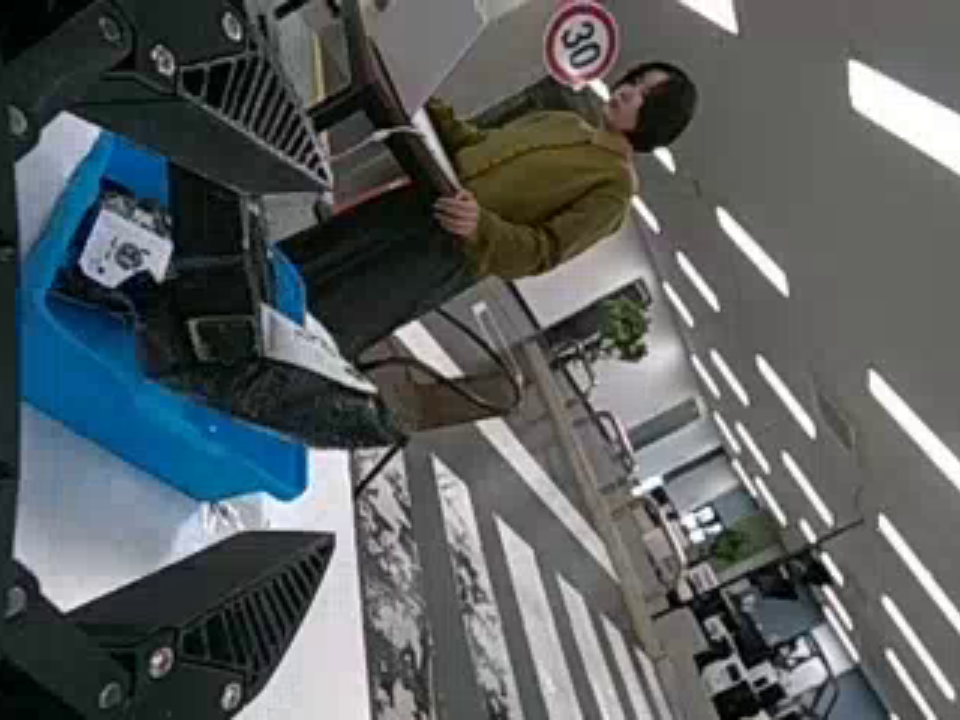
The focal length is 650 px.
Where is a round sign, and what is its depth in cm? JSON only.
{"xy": [583, 43], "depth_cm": 370.0}
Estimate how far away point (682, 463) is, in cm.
749.6
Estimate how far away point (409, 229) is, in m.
1.606
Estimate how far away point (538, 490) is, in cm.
552.7
